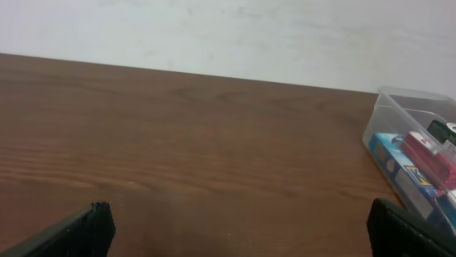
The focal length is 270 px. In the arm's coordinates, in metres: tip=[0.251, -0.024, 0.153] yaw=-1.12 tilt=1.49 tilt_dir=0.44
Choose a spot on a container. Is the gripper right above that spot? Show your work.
Container: pixel (443, 193)
Where the gripper would land: below the image
Offset right in the image ≈ 0.255 m
Offset up in the image ≈ 0.148 m
Image right, in the arm's axes = (cos(yaw), sin(yaw)) = (cos(-1.12), sin(-1.12)) = (0.436, -0.900)
Image up, in the arm's axes = (-sin(yaw), cos(yaw)) = (0.900, 0.436)
Move = offset right · image right + offset up · image up = 0.255 · (0.436, -0.900) + 0.148 · (0.900, 0.436) = (0.244, -0.165) m
Target = tip + move = (0.251, -0.024) + (0.244, -0.165) = (0.495, -0.189) m
Length of the move = √(0.244² + (-0.165)²) = 0.295 m
Lined up (within 0.02 m)? 0.295 ≥ 0.02, so no
